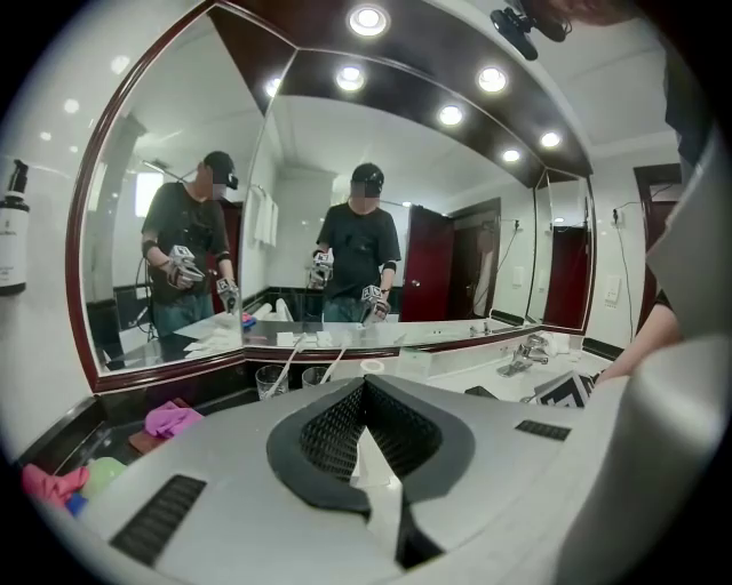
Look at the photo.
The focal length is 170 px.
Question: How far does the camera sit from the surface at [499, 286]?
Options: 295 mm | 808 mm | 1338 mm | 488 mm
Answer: 1338 mm

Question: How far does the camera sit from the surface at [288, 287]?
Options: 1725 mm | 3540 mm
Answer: 1725 mm

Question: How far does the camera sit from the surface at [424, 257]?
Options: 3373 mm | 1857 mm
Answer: 1857 mm

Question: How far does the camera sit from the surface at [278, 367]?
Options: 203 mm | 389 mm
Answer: 389 mm

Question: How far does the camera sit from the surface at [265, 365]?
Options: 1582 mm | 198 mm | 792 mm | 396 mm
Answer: 396 mm

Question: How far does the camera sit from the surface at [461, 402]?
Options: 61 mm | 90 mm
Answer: 61 mm

